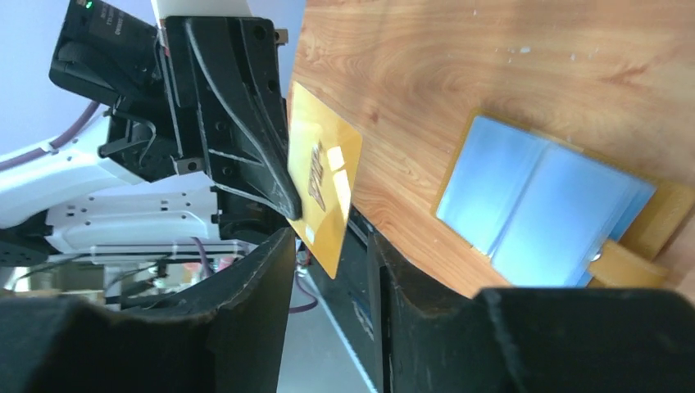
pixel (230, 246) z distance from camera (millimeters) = 714
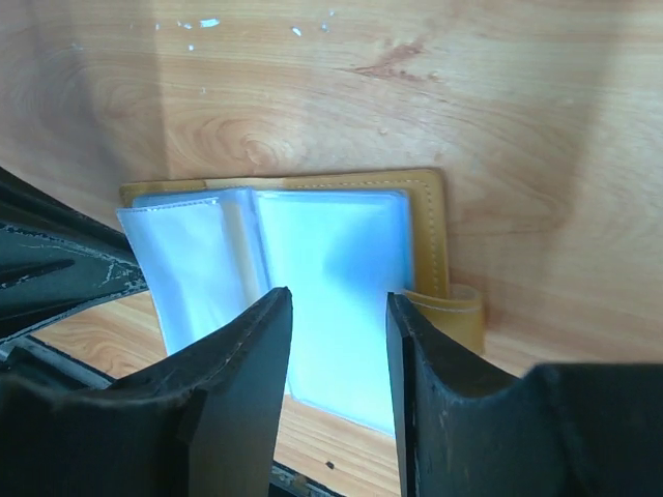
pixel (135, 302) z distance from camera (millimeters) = 252
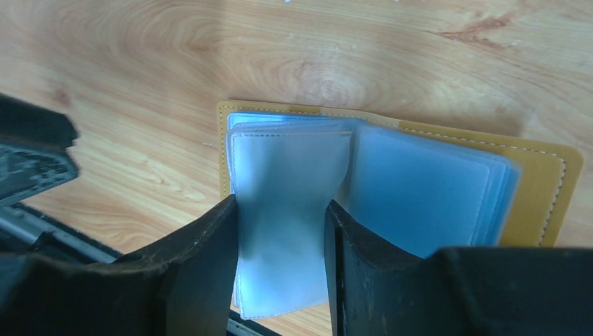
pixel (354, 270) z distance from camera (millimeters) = 72
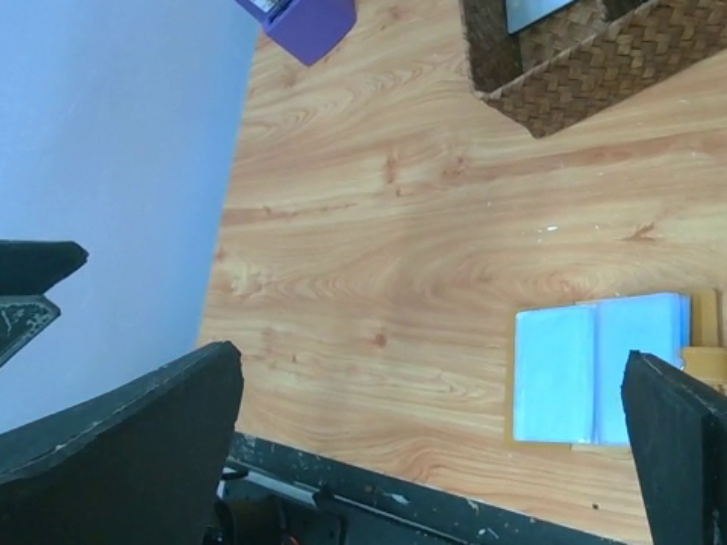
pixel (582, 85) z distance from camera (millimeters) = 439
